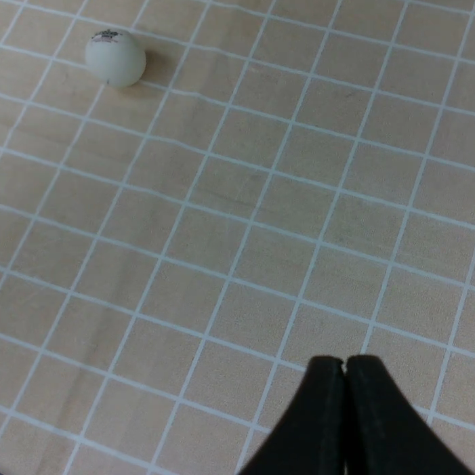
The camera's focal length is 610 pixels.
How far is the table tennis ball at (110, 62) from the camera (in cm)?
41.8
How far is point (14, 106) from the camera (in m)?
0.451
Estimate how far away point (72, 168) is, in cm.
43.0
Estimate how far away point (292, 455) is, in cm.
8.1
